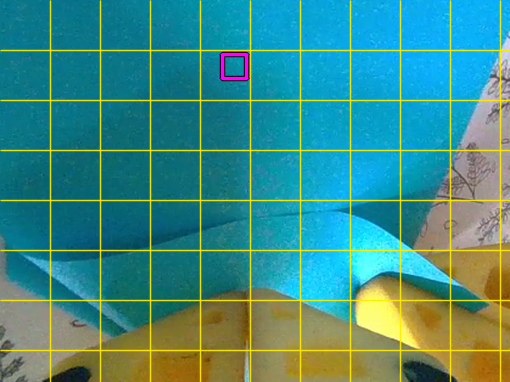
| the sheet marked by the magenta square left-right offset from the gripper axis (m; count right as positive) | -0.002 |
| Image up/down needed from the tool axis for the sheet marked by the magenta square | up |
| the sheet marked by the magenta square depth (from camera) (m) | 0.071 |
